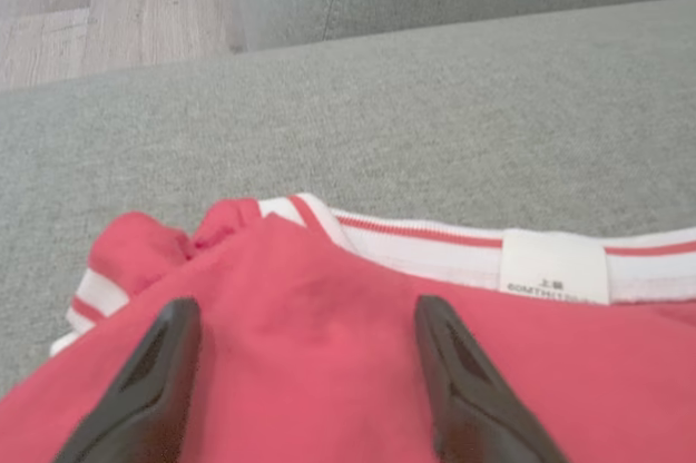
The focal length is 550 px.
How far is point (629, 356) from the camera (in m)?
0.107
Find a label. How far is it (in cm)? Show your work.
Position in the image: (554, 260)
Edges: (502, 262), (607, 270)
Size in pixels = sqrt((607 - 502)**2 + (270 - 262)**2) = 105 px
Physical size ~ 2.6 cm
Depth = focal length * physical size / size in pixels = 550 * 2.6 / 105 = 13.6 cm
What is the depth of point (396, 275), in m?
0.123
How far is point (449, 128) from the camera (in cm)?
18.3
